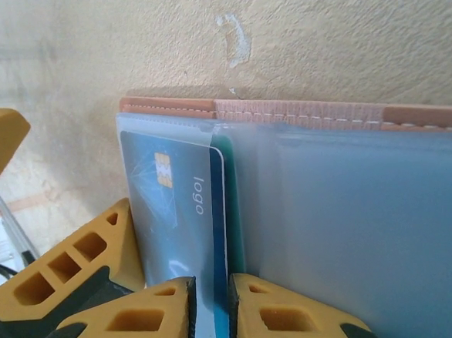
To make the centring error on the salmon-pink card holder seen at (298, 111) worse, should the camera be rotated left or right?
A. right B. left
B. left
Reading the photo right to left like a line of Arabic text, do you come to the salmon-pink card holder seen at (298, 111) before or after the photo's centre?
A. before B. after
A. before
